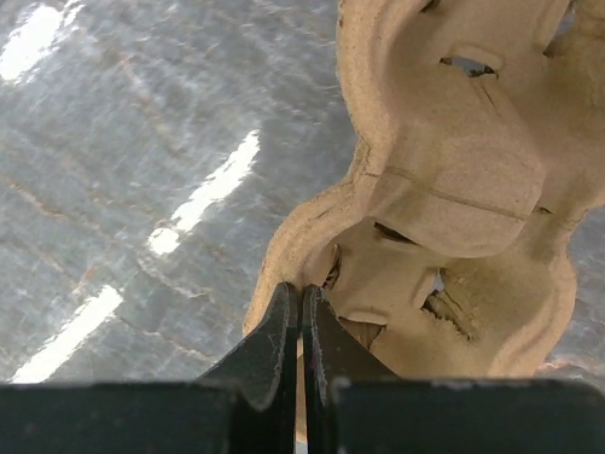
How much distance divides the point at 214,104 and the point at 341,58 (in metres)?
0.113

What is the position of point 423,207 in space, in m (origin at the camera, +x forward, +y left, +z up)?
(0.134, -0.034, 0.006)

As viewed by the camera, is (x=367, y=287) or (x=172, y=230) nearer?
(x=367, y=287)

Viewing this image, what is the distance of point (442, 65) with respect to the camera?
13.8cm

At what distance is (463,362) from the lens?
0.176 meters

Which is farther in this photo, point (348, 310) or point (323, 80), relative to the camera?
point (323, 80)

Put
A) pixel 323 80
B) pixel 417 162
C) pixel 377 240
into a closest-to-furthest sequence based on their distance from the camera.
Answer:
pixel 417 162 → pixel 377 240 → pixel 323 80

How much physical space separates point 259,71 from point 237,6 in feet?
0.090

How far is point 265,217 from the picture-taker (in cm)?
24.1

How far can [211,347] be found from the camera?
0.914 feet

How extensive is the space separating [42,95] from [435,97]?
0.178 meters

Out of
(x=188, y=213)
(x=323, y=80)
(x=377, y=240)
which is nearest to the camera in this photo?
(x=377, y=240)

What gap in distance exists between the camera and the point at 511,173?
13.0cm

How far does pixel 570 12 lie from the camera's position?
13.5cm

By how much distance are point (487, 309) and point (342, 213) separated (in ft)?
0.255

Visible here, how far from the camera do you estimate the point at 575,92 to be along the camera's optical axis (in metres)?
0.138

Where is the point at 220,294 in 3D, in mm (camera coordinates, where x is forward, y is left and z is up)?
(262, 45, -37)

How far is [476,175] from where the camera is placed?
13.0 cm

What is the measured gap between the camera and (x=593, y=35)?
0.133 meters

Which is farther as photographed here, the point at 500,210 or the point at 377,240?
the point at 377,240

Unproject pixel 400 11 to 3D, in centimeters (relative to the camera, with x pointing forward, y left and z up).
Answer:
(11.2, -2.3, 5.1)

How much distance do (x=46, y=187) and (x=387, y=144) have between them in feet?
0.613
